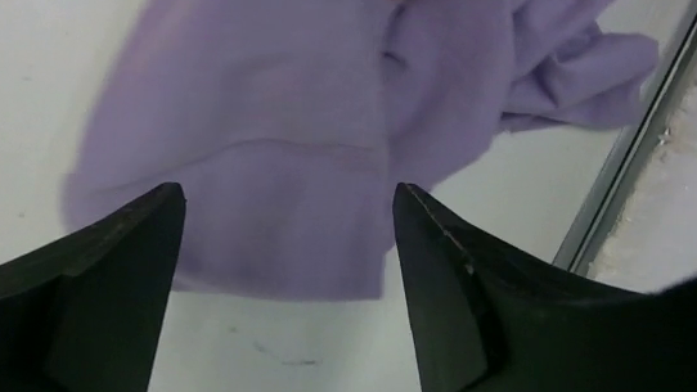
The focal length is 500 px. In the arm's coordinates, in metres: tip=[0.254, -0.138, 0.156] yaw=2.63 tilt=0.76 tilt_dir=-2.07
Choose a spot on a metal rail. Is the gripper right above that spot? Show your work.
Metal rail: at (637, 158)
Where the gripper would land: (301, 133)
Offset right in the image ≈ 0.205 m
Offset up in the image ≈ -0.017 m
Image right, in the arm's axes = (cos(yaw), sin(yaw)) = (cos(2.63), sin(2.63)) = (-0.872, 0.490)
Image up, in the arm's axes = (-sin(yaw), cos(yaw)) = (-0.490, -0.872)
Move = offset right * image right + offset up * image up = 0.205 * (-0.872, 0.490) + (-0.017) * (-0.490, -0.872) = (-0.170, 0.115) m
Target = tip + move = (0.254, -0.138) + (-0.170, 0.115) = (0.084, -0.023) m
Distance to move = sqrt((-0.170)^2 + 0.115^2) = 0.205 m
Lined up (within 0.02 m)? 0.205 >= 0.02, so no
